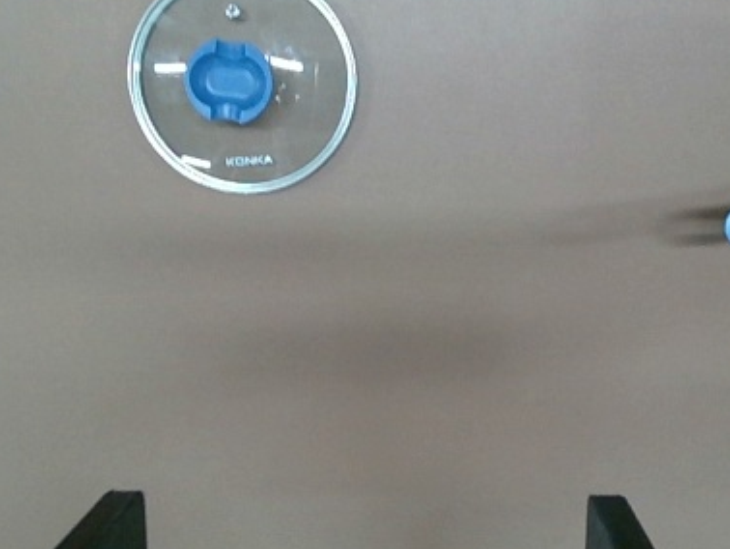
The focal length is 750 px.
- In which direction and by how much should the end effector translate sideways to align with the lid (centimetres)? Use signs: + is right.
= -11.5
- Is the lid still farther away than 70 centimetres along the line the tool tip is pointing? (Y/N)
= N
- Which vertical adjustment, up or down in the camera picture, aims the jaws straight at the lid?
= up
